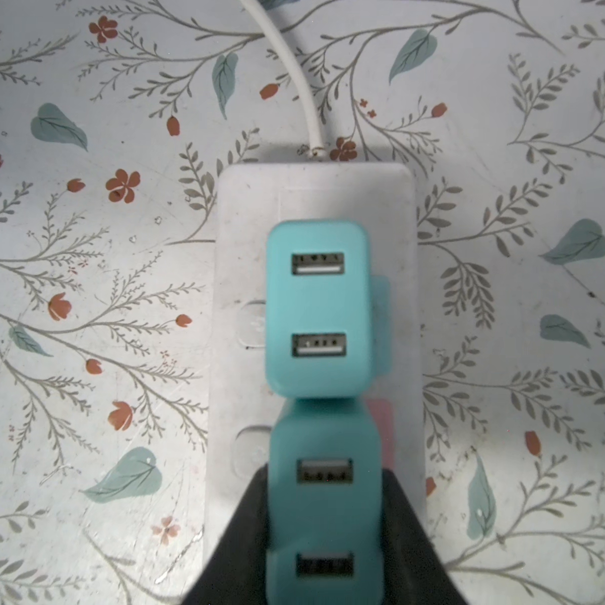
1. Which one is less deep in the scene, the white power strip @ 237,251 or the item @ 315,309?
That's the item @ 315,309.
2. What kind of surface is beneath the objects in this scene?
The objects are on a pale surface printed with a pattern of leaves, vines and reddish flowers.
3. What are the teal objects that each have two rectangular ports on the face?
USB charger plugs
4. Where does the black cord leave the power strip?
The cord is white rather than black, and it leaves from the top end of the strip.
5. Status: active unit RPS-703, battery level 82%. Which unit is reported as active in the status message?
RPS-703
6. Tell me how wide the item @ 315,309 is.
Just about 0.026 m.
